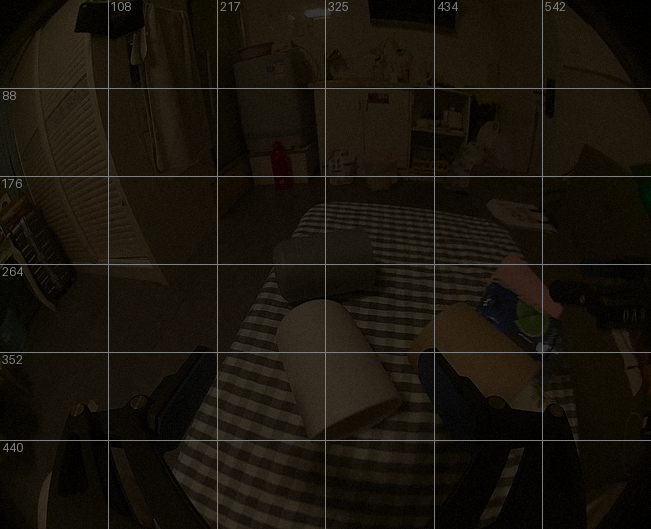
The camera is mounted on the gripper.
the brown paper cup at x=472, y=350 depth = 13.7 cm
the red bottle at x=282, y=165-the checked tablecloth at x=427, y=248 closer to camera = the checked tablecloth
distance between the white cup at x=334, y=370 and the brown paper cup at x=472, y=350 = 9.3 cm
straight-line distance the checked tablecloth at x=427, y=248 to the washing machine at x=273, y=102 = 170.3 cm
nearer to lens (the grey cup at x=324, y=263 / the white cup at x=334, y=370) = the white cup
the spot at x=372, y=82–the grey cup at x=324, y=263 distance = 177.3 cm
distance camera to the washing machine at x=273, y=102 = 144.5 cm
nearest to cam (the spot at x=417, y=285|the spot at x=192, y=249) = the spot at x=417, y=285
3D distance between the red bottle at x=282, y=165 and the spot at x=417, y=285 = 168.5 cm
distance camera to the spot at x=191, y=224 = 123.4 cm
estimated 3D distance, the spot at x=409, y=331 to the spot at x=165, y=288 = 119.5 cm
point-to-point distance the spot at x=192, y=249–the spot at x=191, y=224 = 14.2 cm
